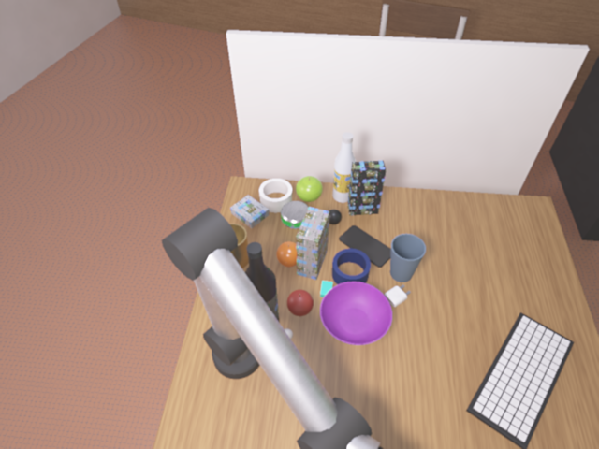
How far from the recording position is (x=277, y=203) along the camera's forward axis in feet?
4.49

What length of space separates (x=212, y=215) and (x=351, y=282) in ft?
1.62

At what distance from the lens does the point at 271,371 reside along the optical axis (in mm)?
780

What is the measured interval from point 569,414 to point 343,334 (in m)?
0.51

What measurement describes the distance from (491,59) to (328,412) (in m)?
1.09

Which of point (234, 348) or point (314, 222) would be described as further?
point (314, 222)

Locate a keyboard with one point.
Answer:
(520,380)

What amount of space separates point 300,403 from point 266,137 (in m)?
1.06

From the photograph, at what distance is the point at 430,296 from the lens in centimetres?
120.2

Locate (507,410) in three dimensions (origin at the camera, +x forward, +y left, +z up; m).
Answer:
(0.997, -0.444, -0.396)

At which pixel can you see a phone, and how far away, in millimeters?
(366, 245), 1302 millimeters

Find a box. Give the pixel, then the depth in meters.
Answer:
[366,187], 1.300 meters

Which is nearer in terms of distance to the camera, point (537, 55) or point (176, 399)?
point (176, 399)

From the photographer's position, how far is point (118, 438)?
177.7 cm

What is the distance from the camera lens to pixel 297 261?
3.944 ft

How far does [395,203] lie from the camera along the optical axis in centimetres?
141.8

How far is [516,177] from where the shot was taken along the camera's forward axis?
5.448 ft

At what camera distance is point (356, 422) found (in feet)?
2.56

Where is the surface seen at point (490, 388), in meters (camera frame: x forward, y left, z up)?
(1.028, -0.420, -0.361)

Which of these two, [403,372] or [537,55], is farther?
[537,55]
